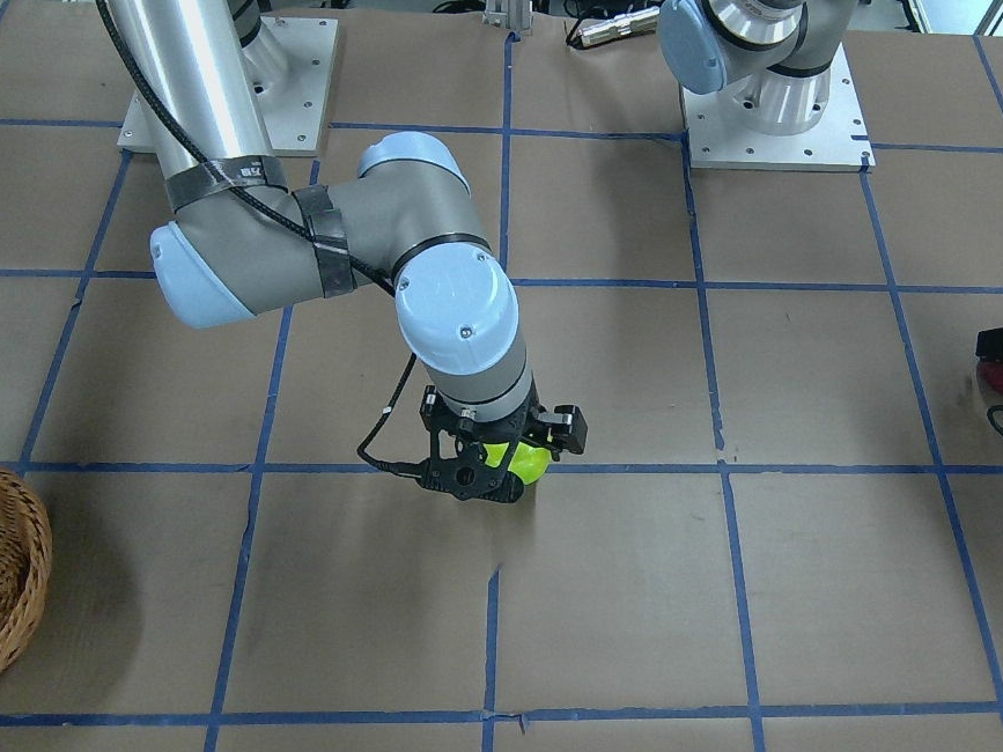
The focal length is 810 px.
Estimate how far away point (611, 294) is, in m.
0.972
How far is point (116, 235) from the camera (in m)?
0.982
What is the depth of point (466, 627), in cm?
77.0
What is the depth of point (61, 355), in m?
0.901
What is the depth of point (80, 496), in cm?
81.9
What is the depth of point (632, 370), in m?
0.915
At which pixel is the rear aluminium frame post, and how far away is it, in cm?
(508, 5), 116.0 cm
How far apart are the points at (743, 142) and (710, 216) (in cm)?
13.0
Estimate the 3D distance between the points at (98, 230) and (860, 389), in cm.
92.9
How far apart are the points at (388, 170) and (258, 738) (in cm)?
51.3
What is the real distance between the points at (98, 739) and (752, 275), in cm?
82.5
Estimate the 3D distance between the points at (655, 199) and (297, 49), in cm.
54.7
